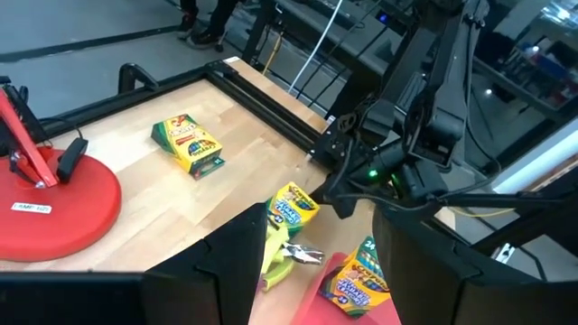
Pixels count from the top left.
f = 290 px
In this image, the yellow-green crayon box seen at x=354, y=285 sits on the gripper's right.
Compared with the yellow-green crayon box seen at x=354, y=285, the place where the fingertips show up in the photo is higher.
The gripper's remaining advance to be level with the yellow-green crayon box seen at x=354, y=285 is 23.2 cm.
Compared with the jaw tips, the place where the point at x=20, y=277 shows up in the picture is lower.
